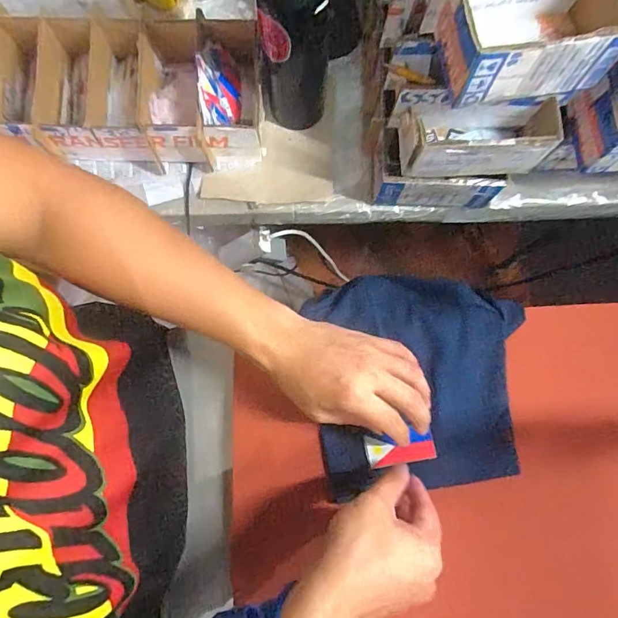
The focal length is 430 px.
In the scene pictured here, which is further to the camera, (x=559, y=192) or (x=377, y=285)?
(x=559, y=192)

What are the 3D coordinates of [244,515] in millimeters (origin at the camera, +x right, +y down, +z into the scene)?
(-61, 193, 405)

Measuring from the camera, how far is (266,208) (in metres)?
0.597

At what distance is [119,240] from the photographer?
311mm

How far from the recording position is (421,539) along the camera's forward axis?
0.317m

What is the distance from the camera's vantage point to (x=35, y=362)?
0.204 meters

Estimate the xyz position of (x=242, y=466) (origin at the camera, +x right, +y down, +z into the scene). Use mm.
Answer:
(-64, 152, 417)

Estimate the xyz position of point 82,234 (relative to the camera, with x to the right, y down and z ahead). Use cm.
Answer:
(-15.9, -5.3, 30.4)

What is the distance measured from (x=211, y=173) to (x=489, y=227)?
0.551 metres

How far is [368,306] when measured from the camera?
45.5 cm

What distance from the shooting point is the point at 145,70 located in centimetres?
56.5

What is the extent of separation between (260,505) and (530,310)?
32.9 centimetres

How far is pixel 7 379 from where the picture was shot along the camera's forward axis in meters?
0.190

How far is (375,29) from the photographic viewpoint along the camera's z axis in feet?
1.911

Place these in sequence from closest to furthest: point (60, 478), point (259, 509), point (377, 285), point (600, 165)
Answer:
point (60, 478)
point (259, 509)
point (377, 285)
point (600, 165)

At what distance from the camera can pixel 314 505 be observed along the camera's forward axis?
40.3 cm

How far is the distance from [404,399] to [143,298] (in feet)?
0.741

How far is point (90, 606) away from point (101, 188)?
0.257 m

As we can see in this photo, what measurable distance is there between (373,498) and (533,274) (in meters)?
0.678

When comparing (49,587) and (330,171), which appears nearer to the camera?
(49,587)

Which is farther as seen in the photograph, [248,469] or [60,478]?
[248,469]

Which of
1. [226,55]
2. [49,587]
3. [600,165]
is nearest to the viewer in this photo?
[49,587]

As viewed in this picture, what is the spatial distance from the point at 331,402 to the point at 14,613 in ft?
0.738
